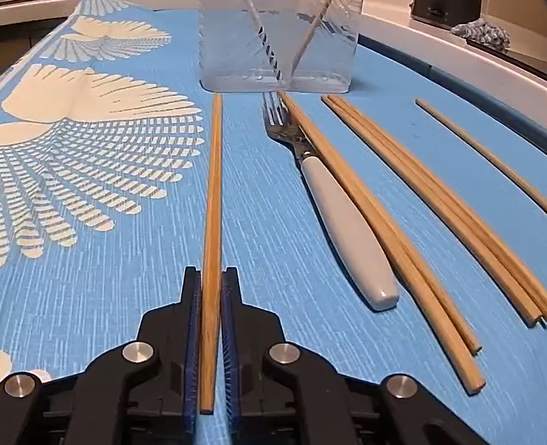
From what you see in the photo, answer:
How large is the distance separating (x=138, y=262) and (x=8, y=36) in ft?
2.425

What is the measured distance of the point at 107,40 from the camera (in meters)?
0.413

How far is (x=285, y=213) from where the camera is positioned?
176 millimetres

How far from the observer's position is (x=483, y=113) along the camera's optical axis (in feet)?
1.212

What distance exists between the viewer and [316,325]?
0.411 ft

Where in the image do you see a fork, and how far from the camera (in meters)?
(335, 208), 0.168 meters

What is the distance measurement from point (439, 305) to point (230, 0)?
0.265 m

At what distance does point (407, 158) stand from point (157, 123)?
0.534ft

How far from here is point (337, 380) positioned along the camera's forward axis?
73mm

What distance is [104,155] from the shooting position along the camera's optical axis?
0.195 m

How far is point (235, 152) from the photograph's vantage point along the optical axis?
0.219 metres

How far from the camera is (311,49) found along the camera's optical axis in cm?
31.0

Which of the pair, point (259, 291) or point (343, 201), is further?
point (343, 201)

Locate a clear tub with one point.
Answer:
(280, 4)

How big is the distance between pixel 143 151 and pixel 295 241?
0.106 metres

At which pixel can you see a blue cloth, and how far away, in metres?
(101, 276), 0.128 metres

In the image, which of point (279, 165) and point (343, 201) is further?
point (279, 165)

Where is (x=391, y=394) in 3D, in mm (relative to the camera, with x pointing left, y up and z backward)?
(-25, -35, -69)

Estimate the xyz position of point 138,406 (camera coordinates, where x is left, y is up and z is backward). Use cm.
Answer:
(2.6, -3.9, -6.8)
